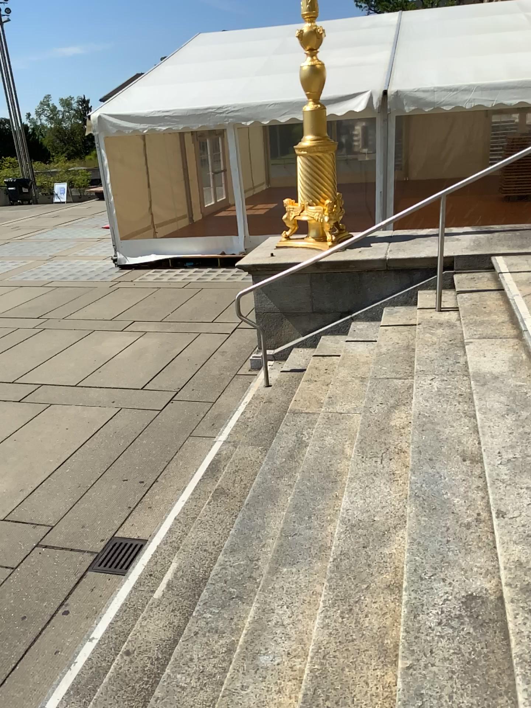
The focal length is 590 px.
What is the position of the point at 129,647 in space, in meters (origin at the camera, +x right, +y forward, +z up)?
(-0.61, 2.65, -1.36)

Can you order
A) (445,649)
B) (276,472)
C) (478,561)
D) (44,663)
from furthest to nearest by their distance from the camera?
(276,472)
(44,663)
(478,561)
(445,649)

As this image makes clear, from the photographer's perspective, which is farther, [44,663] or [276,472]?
[276,472]

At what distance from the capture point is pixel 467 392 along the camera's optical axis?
3209 millimetres

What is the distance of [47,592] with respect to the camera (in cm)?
332

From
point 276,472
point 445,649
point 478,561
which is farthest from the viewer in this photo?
point 276,472

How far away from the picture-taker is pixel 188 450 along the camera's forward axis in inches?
177

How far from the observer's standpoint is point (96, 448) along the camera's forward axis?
15.6ft

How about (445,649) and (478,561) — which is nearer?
(445,649)

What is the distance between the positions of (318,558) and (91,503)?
6.81 ft

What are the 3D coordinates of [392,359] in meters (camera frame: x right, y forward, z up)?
(0.97, 4.43, -0.10)

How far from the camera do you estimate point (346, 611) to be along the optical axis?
2148 mm

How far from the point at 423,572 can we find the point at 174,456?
2.69 meters

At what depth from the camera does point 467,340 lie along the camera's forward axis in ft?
13.0

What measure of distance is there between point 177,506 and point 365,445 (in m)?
1.28

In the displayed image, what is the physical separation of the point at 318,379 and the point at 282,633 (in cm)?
279

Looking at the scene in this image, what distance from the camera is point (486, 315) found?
4383mm

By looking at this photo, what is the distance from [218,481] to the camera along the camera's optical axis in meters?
3.84

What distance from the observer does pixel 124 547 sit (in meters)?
3.57

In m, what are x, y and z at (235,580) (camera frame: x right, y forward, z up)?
(-0.14, 2.74, -1.09)

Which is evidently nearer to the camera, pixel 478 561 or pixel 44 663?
pixel 478 561

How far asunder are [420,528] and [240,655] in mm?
845

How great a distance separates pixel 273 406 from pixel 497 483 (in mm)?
2501
